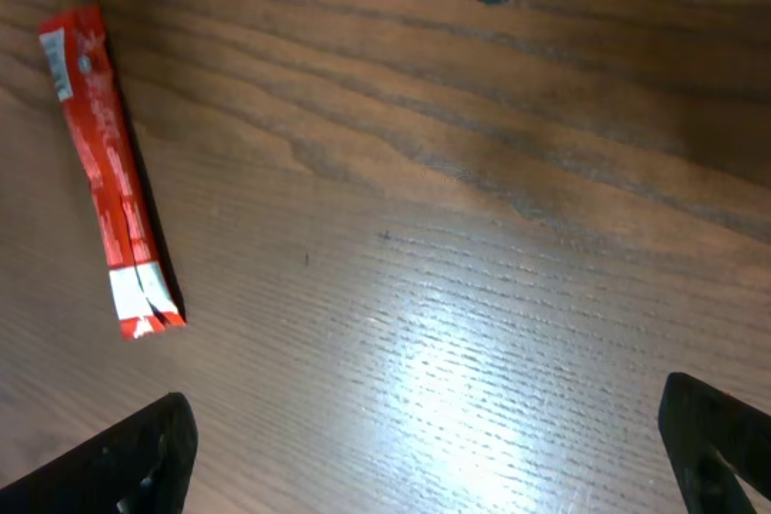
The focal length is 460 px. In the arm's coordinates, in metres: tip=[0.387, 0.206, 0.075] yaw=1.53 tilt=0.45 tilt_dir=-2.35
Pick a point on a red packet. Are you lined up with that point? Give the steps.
Red packet: at (72, 33)
Spot straight below the gripper: (492, 321)
Error right in the picture ≈ -0.190 m
Error up in the picture ≈ 0.117 m
Picture right, in the arm's axes = (cos(yaw), sin(yaw)) = (cos(1.53), sin(1.53)) = (0.041, 0.999)
Picture up, in the arm's axes = (-sin(yaw), cos(yaw)) = (-0.999, 0.041)
Move = error right × picture right + error up × picture up = -0.190 × (0.041, 0.999) + 0.117 × (-0.999, 0.041) = (-0.125, -0.185) m
New position = tip + move = (0.387, 0.206) + (-0.125, -0.185) = (0.262, 0.021) m
Distance to move = √((-0.125)² + (-0.185)²) = 0.223 m
Lined up (within 0.02 m)? 0.223 ≥ 0.02, so no
